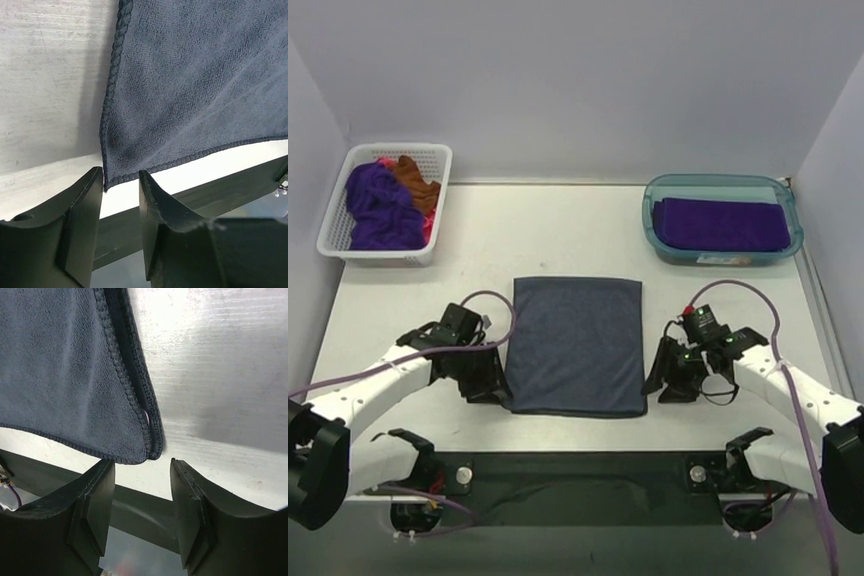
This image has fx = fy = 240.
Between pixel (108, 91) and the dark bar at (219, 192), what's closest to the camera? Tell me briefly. Pixel (108, 91) is the nearer one.
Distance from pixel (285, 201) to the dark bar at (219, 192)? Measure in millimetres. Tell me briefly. I'd say 428 mm.
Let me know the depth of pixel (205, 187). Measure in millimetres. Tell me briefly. About 305 mm from the camera.
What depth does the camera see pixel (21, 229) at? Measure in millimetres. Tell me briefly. About 40 mm from the camera.
